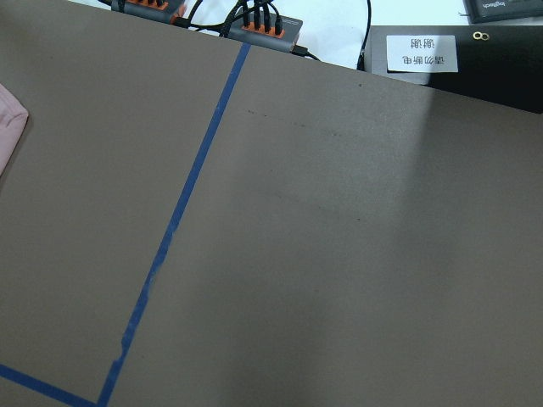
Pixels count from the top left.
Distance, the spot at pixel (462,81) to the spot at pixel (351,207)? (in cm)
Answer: 20.6 cm
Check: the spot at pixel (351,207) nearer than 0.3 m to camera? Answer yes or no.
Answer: No
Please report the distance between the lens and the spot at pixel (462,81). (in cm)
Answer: 44.6 cm
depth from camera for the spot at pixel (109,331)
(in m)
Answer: 0.375 m
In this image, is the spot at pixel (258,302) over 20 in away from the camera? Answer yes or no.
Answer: No
